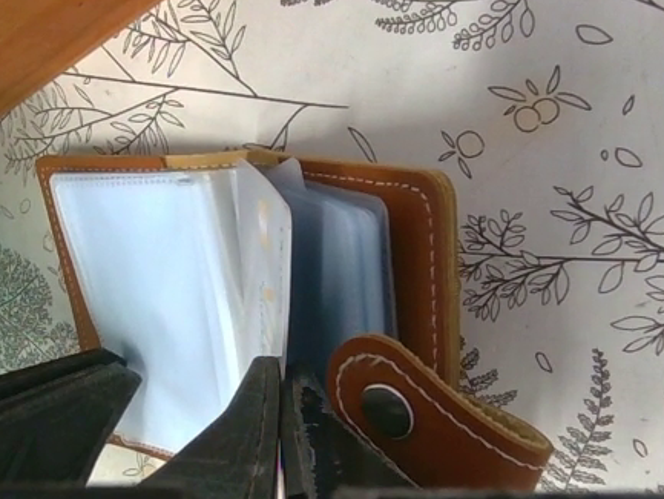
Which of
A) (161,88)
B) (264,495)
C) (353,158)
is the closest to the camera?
(264,495)

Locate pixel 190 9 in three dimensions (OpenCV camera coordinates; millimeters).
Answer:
(-37, -62, 172)

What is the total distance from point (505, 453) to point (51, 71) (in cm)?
16.5

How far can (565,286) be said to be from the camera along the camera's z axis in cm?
14.1

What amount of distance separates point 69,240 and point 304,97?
9.6cm

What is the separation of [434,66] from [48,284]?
16.2cm

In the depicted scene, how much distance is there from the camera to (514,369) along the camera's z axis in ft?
0.497

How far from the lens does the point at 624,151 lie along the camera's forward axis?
130 millimetres

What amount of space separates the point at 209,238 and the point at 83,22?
0.064 meters

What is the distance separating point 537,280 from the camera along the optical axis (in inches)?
5.67

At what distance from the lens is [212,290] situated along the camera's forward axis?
185 mm

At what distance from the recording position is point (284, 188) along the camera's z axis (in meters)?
0.158

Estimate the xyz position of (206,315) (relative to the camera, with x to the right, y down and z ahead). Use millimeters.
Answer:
(-37, 19, 189)

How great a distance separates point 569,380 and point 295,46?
0.322 feet

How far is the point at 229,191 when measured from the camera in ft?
0.560

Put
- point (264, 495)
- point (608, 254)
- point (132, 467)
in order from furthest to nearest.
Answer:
point (132, 467) > point (608, 254) > point (264, 495)

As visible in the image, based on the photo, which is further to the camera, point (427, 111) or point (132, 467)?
point (132, 467)

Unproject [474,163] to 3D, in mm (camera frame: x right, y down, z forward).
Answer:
(30, -18, 145)

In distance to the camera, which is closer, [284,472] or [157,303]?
[284,472]

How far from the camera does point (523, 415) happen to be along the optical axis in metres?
0.153

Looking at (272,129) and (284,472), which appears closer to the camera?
(284,472)

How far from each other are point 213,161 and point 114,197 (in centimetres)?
3.7

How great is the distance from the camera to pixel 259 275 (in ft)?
0.544
